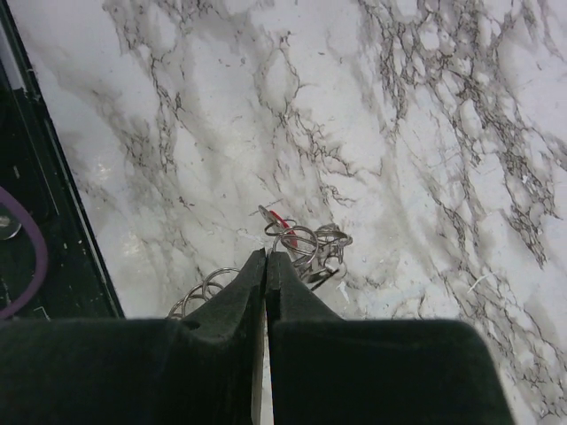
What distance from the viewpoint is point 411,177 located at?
0.331m

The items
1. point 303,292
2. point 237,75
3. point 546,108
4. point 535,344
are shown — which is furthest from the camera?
point 546,108

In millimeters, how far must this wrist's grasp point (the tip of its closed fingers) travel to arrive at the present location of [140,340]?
117

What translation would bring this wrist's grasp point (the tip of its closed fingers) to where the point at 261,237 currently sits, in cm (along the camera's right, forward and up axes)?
(-1.3, 15.2, -0.2)

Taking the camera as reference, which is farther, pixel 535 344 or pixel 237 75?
pixel 535 344

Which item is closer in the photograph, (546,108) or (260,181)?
(260,181)

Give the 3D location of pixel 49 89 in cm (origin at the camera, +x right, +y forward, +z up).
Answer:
(-19.5, 28.5, 10.3)

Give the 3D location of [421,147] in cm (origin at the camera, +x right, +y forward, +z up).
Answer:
(13.2, 33.6, 6.5)

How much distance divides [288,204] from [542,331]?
280 mm

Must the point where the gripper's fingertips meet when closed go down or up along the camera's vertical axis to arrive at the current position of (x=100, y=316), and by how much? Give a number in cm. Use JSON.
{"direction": "down", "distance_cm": 6.3}

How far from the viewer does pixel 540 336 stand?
33.7cm

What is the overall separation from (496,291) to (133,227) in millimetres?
338

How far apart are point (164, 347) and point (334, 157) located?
300mm

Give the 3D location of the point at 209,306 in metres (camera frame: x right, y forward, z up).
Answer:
(-0.019, 0.087, -0.023)

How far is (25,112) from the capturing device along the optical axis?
0.280m

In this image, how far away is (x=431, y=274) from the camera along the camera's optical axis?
12.76 inches

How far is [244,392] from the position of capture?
0.063 m

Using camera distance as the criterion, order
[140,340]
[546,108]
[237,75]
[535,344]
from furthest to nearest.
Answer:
[546,108]
[535,344]
[237,75]
[140,340]

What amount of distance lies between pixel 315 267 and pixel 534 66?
0.323 meters

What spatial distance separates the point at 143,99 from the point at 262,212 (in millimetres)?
140

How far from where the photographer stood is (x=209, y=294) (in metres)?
0.289

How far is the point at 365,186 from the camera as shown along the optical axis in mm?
322

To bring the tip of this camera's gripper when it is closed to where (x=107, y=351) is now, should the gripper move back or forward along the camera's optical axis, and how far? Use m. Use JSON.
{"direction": "back", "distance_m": 0.117}

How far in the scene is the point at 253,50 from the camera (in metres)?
0.318

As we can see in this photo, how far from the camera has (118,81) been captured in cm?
29.5

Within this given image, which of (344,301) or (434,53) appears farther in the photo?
(434,53)

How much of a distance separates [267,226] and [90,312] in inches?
6.16
